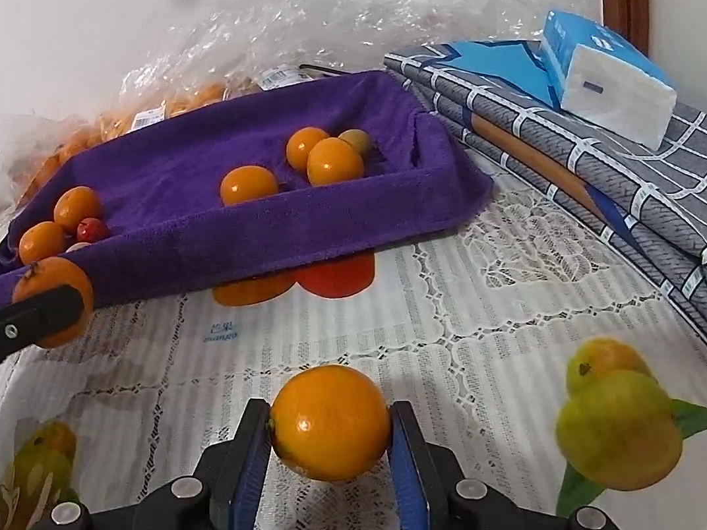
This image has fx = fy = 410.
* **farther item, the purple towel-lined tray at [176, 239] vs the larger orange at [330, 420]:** purple towel-lined tray
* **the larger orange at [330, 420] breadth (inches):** 1.3
